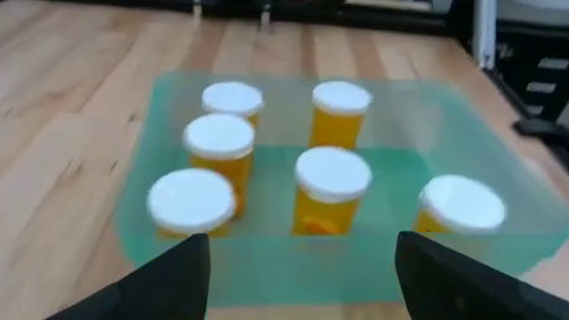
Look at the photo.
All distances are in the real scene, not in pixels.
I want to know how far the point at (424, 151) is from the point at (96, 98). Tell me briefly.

Roughly 342 millimetres.

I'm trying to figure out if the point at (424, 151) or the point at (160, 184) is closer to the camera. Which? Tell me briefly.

Going with the point at (160, 184).

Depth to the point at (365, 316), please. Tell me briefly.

I'd say 249 millimetres.

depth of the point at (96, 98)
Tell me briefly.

423 millimetres from the camera.

